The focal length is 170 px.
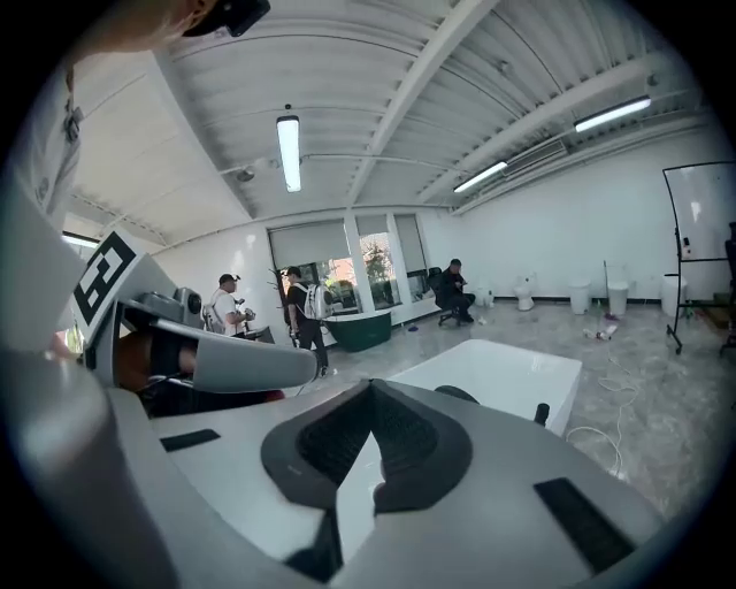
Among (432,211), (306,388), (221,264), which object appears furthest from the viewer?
(432,211)

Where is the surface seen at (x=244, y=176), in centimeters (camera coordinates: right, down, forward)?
(-136.0, -127.8, 136.8)

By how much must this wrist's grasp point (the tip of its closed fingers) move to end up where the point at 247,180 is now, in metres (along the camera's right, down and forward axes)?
(-1.359, -1.334, 1.333)

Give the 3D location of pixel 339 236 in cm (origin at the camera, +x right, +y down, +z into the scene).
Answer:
(-68.5, -126.8, 348.5)

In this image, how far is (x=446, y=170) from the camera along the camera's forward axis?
267.9 centimetres

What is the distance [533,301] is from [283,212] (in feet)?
17.261

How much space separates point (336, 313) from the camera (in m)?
3.595

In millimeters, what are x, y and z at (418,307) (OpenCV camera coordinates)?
(1075, 260, 4000)

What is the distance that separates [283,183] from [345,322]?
2.441 meters

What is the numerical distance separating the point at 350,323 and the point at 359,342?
37.5 cm

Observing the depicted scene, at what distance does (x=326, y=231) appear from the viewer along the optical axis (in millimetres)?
3391

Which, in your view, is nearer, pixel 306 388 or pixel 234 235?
pixel 306 388

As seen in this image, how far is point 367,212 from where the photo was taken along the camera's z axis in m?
3.553

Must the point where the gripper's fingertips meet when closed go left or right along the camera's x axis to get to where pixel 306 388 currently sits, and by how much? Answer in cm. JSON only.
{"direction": "left", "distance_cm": 87.8}

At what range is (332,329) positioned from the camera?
293.7cm

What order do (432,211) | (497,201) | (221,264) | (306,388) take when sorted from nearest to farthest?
(306,388)
(221,264)
(497,201)
(432,211)

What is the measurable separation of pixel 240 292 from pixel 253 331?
2.642 feet

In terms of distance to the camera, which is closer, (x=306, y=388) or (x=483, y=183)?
(x=306, y=388)

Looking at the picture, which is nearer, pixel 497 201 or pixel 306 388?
pixel 306 388

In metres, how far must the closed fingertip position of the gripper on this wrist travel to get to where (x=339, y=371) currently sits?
2.588

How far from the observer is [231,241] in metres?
2.640

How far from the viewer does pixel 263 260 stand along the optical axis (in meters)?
2.886

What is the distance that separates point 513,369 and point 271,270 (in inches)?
139.06

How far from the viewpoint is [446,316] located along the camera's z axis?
3317mm

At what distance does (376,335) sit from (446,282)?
1612 mm

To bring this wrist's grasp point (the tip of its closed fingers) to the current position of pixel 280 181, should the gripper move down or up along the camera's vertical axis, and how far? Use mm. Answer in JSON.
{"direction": "up", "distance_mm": 1788}

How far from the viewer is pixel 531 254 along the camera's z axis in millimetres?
2839
